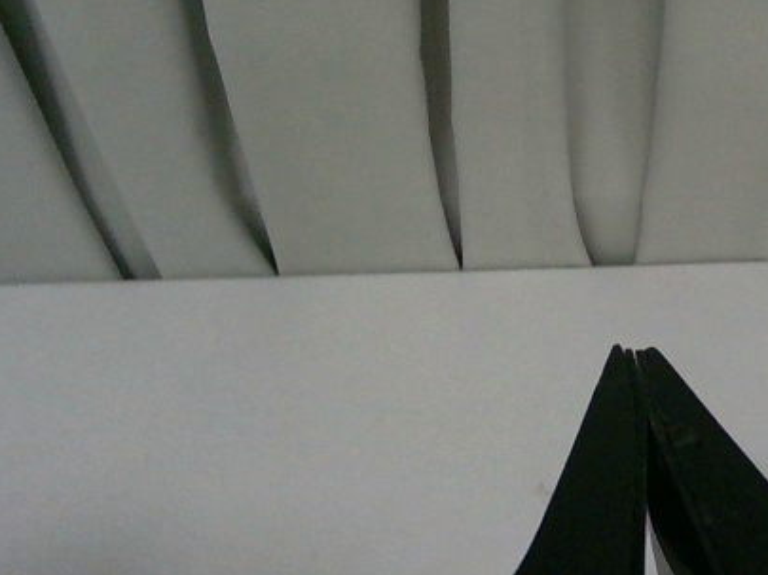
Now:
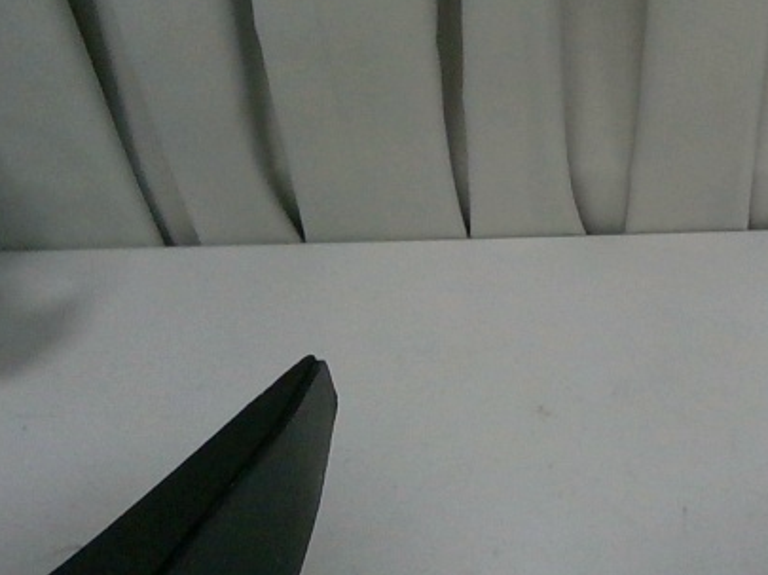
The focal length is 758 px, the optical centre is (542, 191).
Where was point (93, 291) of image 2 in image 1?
[36, 334]
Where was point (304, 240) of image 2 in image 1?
[277, 273]
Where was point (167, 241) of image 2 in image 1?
[125, 274]
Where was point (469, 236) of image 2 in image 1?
[460, 268]
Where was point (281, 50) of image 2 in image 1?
[240, 65]
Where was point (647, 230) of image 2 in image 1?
[661, 261]
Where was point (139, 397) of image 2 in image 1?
[77, 469]
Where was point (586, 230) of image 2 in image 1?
[592, 261]
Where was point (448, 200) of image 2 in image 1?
[437, 229]
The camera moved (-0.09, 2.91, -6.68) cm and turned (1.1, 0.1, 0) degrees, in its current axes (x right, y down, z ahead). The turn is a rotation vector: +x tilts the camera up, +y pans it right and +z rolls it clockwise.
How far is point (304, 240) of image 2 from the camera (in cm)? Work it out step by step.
In image 1: (277, 273)
Lens distortion: small
With the camera's turn undone = (277, 273) rotated by (-1.1, -0.1, 0) degrees = (275, 288)
Parallax in y = 288 - 240 = 48 px
Pixels from centre = 288 - 191 = 97 px
Depth = (focal length · move down - pixels from centre · move ahead) / parallax = (758 · 2.91 - 97 · (-6.68)) / 48 = (2205.78 - (-647.96)) / 48 = 2853.74 / 48 = 59.5 cm
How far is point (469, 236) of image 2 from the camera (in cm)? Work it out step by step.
In image 1: (460, 268)
Lens distortion: small
With the camera's turn undone = (460, 268) rotated by (-1.1, -0.1, 0) degrees = (458, 283)
Parallax in y = 283 - 236 = 47 px
Pixels from centre = 283 - 191 = 92 px
Depth = (focal length · move down - pixels from centre · move ahead) / parallax = (758 · 2.91 - 92 · (-6.68)) / 47 = (2205.78 - (-614.56)) / 47 = 2820.34 / 47 = 60.0 cm
